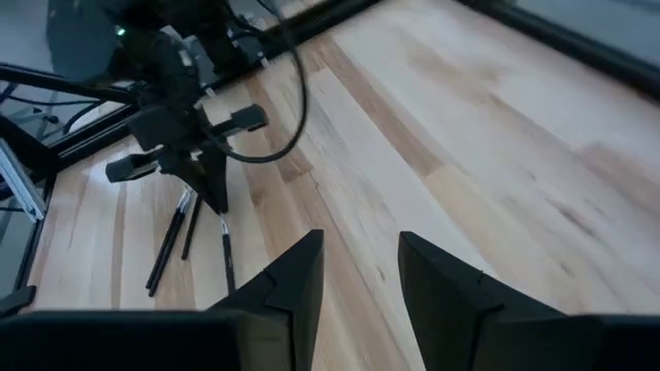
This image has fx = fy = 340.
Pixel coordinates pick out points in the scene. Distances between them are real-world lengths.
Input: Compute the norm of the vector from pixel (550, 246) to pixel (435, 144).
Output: 15.0 cm
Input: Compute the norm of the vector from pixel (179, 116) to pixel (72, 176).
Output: 38.0 cm
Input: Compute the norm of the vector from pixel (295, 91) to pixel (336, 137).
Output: 13.6 cm
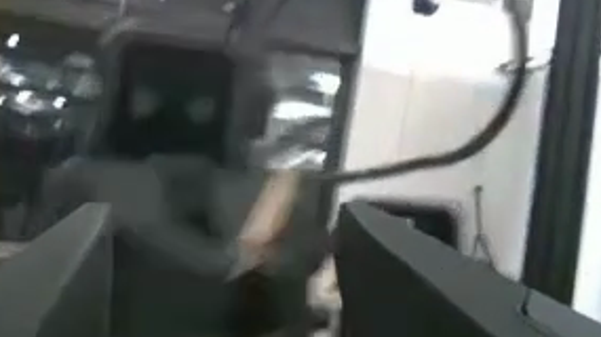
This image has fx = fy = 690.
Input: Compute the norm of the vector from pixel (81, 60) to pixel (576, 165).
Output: 424.0 cm
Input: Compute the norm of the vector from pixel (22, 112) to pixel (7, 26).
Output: 61.0 cm
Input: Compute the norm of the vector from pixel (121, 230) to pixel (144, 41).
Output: 7.6 cm
